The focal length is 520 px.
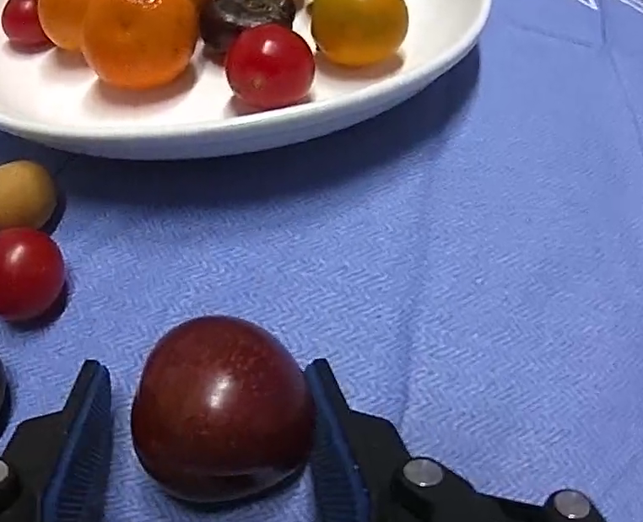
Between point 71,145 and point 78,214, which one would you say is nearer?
point 71,145

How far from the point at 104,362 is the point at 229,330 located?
0.050m

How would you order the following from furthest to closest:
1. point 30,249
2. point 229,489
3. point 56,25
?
point 56,25 → point 30,249 → point 229,489

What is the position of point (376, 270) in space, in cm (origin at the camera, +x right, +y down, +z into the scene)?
(1.7, 0.3, 15.4)

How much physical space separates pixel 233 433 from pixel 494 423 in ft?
0.235

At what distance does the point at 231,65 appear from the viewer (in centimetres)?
16.7

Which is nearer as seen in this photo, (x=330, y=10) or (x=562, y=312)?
(x=562, y=312)

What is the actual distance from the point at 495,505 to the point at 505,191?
0.117 metres

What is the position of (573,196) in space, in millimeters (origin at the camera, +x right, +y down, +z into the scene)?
(93, -22, 172)

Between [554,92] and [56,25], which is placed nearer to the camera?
[56,25]

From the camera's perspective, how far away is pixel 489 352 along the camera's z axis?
139 millimetres

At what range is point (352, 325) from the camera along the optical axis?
0.473 feet

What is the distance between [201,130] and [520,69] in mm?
159

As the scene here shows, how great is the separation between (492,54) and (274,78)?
0.391ft

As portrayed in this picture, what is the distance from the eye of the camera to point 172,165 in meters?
0.179

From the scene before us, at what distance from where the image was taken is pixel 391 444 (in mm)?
95

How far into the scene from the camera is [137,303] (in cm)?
14.6

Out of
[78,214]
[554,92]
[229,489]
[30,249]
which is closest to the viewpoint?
[229,489]

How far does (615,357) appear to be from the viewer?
0.449ft

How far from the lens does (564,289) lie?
0.151 m

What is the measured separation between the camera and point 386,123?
0.629ft

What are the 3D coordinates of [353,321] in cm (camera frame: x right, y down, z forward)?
(0.9, 1.7, 14.5)

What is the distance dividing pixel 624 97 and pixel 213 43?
19.2cm
